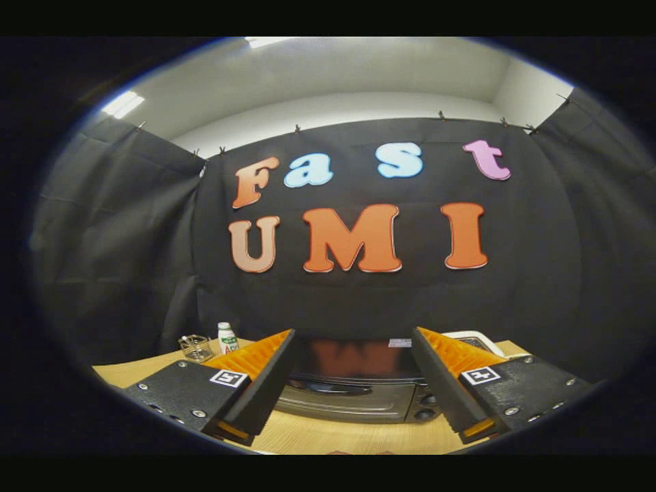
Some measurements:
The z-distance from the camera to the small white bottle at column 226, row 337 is 54.1 centimetres.
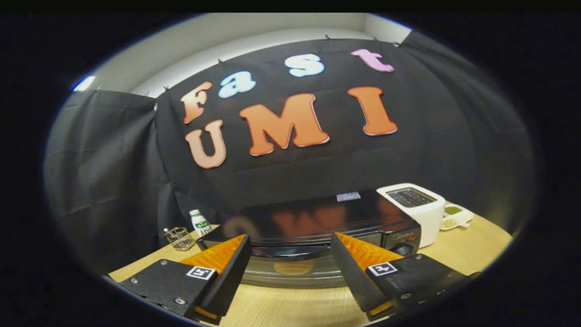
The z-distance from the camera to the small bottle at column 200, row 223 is 47.1 centimetres.
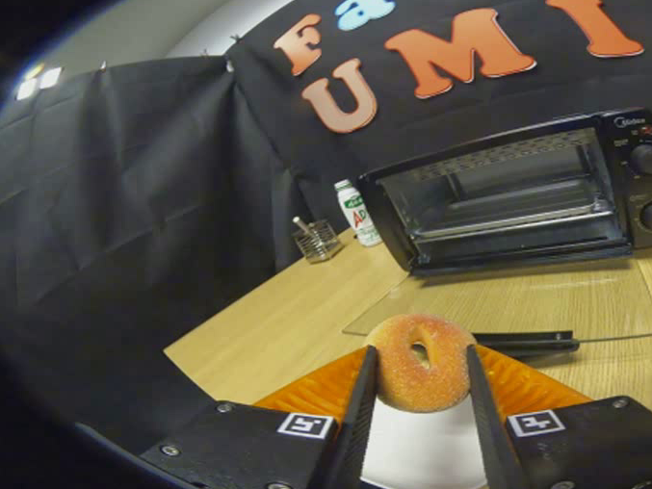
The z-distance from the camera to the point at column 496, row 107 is 69.5 centimetres.
